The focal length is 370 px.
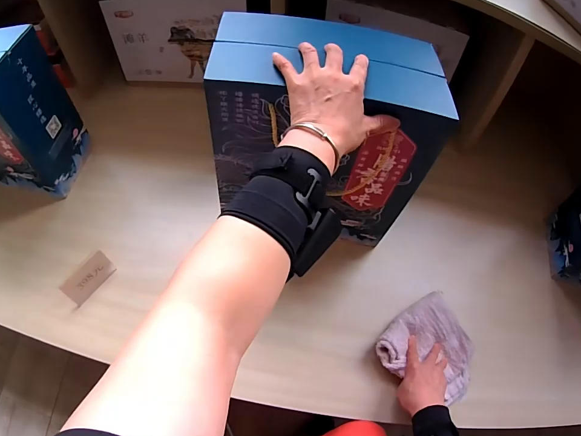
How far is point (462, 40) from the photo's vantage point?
68.1cm

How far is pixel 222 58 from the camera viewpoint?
0.400 metres

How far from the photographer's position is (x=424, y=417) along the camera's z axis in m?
0.438

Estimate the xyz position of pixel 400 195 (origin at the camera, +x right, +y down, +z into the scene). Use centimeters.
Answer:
(17.0, -3.5, 55.0)

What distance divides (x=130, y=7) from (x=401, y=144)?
60.8cm

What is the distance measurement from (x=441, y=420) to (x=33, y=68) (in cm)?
82.9

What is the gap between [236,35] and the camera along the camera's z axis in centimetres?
42.5

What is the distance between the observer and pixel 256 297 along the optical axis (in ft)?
0.832

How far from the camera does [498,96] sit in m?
0.706

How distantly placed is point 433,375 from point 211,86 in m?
0.516

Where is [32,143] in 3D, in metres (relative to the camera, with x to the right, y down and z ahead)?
(-0.455, -0.148, 0.545)

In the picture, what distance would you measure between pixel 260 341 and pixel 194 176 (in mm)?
421

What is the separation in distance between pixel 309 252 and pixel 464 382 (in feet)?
1.584

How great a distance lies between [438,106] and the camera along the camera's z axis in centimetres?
40.6

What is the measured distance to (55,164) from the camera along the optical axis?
0.616m

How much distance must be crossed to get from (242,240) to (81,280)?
45.8 cm

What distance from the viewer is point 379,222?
629 mm

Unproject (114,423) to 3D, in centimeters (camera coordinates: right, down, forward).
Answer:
(-8.4, 10.6, 15.2)
